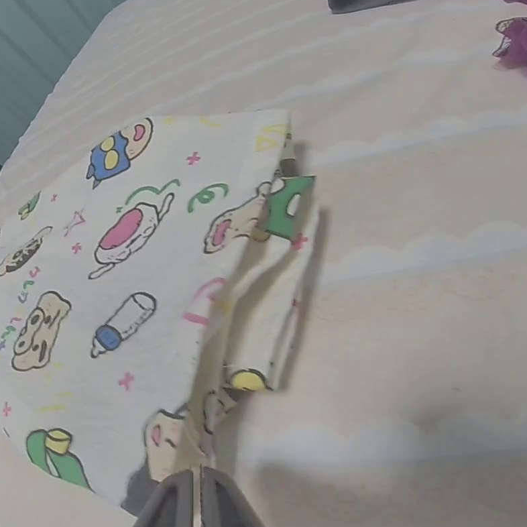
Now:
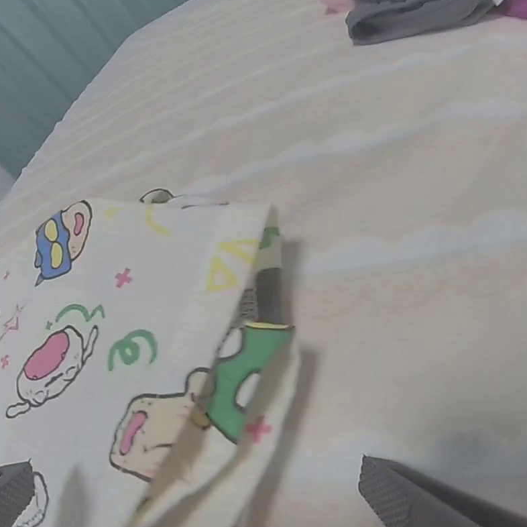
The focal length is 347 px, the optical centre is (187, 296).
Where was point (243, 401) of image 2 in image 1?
[292, 211]
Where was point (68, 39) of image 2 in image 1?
[46, 18]
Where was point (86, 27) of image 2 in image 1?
[64, 6]
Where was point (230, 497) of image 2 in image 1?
[288, 281]
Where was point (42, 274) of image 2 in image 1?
[98, 179]
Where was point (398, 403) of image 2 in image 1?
[386, 225]
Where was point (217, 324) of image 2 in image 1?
[269, 166]
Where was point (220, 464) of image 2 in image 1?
[281, 254]
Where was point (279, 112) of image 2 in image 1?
[275, 66]
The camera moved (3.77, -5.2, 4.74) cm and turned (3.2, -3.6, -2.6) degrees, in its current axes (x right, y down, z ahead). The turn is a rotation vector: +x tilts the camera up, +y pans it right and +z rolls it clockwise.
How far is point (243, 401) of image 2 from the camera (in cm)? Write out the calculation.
Match in image 1: (292, 211)
Lens distortion: small
With the camera's turn undone = (292, 211) rotated by (-3.2, 3.6, 2.6) degrees = (318, 235)
Parallax in y = 235 - 401 = -166 px
Pixels from centre = 235 - 296 = -61 px
Depth = (focal length * move down - pixels from centre * move ahead) / parallax = (347 * (-5.2) - (-61) * 4.74) / (-166) = (-1804.4 - (-289.14)) / (-166) = -1515.26 / (-166) = 9.1 cm
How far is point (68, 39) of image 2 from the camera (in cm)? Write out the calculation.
Match in image 1: (46, 18)
Lens distortion: too large to triangulate
Depth by eye: about 134.2 cm
